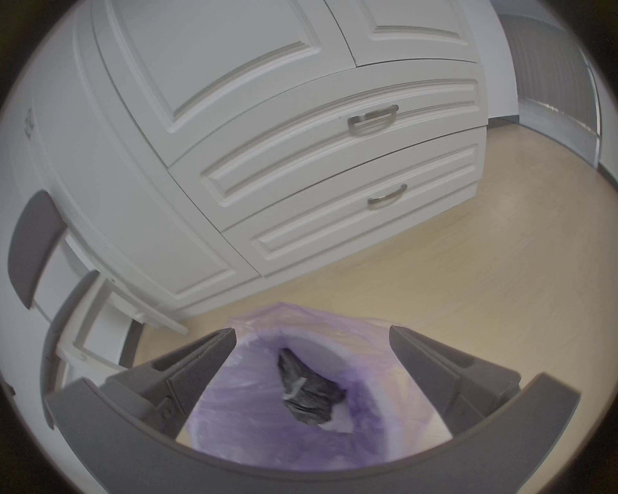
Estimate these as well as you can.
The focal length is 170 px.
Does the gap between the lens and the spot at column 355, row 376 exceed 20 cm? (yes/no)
No.

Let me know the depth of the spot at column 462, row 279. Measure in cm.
31.5 cm.

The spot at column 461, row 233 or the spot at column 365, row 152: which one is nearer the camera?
The spot at column 365, row 152.

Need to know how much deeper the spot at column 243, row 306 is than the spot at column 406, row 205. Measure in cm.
12.8 cm.

